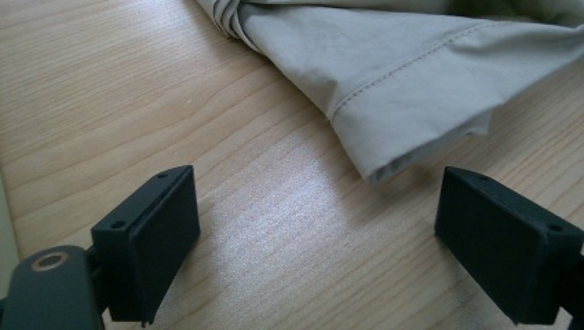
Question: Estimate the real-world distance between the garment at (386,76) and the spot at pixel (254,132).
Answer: 2.3 in

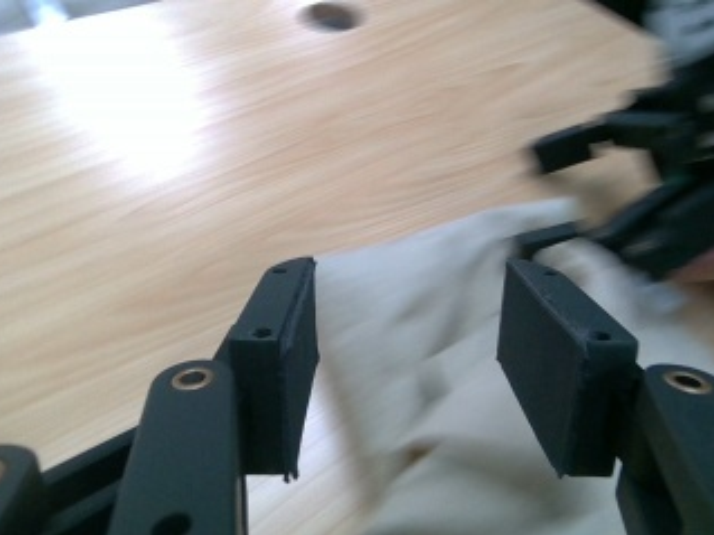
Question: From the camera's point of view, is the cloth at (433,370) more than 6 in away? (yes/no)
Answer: yes

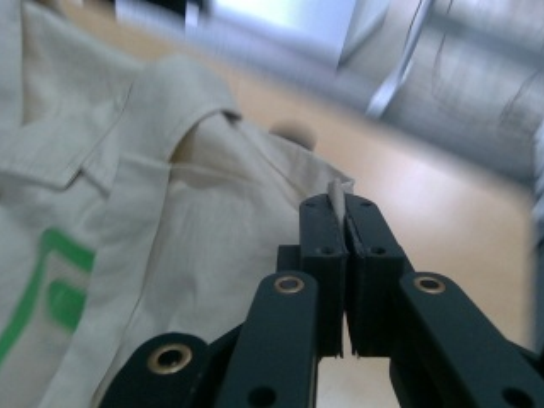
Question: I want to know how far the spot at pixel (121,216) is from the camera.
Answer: 10.3 in

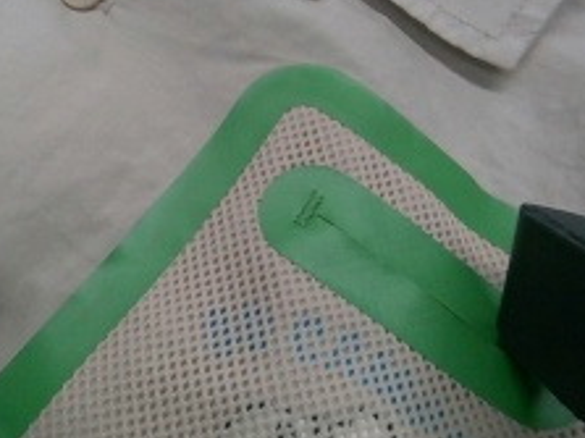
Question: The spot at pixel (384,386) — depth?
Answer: 4.7 in

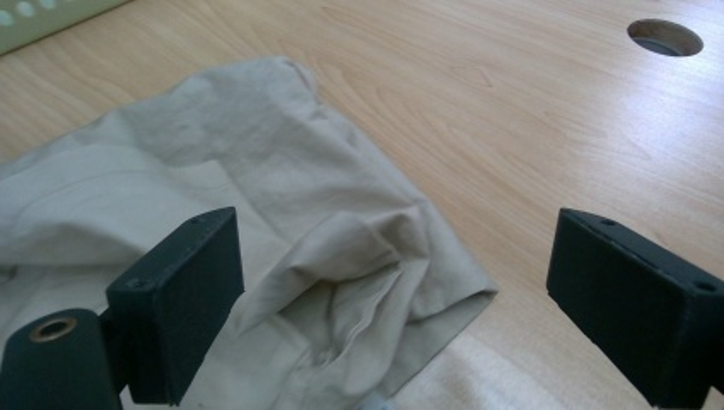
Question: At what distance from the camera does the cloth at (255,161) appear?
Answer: 7.3 in

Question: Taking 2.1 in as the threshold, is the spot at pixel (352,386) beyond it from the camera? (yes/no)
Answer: yes

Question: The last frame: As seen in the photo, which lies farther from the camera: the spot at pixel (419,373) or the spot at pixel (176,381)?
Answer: the spot at pixel (419,373)

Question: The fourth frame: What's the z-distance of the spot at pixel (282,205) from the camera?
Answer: 5.1 in

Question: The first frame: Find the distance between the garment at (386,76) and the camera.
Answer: 3.3 in

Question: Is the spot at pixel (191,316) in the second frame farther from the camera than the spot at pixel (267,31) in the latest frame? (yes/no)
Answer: no

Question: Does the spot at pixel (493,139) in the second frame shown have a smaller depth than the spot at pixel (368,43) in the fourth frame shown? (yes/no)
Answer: no

